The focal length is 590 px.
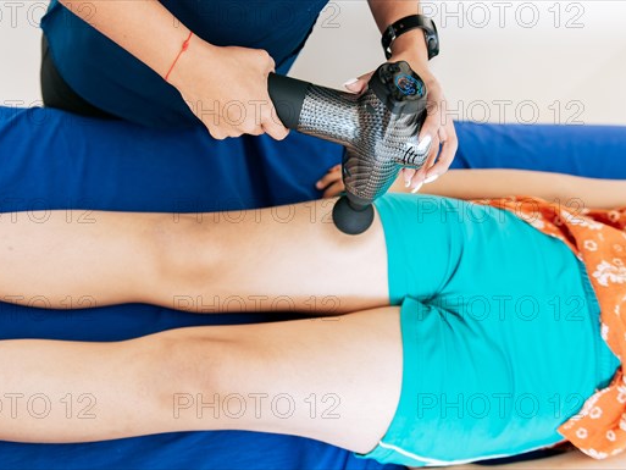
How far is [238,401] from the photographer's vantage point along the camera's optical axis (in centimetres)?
92

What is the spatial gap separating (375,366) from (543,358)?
0.31 meters

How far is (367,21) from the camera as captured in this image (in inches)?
73.1

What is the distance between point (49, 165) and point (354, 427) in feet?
2.70

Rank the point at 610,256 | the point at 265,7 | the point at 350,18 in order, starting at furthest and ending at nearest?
the point at 350,18, the point at 610,256, the point at 265,7

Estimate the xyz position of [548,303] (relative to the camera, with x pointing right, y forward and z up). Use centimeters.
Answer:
(42, 107, -12)

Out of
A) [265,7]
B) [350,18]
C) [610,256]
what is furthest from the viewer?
[350,18]

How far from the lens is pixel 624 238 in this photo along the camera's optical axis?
3.76 ft

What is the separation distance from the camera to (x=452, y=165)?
150cm

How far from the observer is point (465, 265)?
1.07 metres

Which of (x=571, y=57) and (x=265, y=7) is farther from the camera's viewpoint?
(x=571, y=57)

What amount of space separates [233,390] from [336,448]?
0.29 m

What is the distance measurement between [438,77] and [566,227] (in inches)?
38.6

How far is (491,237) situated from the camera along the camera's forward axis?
110 centimetres

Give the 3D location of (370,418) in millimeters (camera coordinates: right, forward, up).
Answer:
(91, 948, -291)

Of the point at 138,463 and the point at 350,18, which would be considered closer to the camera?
the point at 138,463

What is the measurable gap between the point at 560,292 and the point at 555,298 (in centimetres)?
2

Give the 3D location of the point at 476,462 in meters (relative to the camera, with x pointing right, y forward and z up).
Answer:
(0.30, 1.11, -0.42)

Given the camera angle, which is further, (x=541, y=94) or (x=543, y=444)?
(x=541, y=94)

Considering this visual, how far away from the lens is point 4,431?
0.88m

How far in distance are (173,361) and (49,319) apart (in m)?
0.30

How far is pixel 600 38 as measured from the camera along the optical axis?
6.49 feet

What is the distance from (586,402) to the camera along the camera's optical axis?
1027mm
